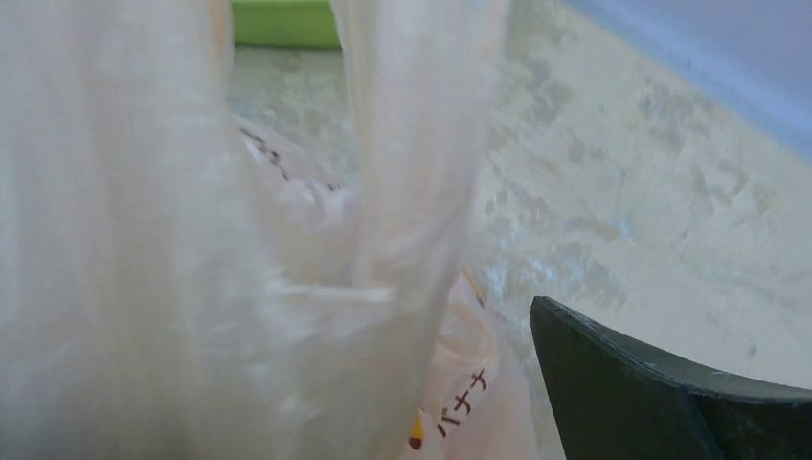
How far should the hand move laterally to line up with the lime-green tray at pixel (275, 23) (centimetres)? 14.0 to the left
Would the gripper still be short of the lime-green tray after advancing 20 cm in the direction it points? Yes
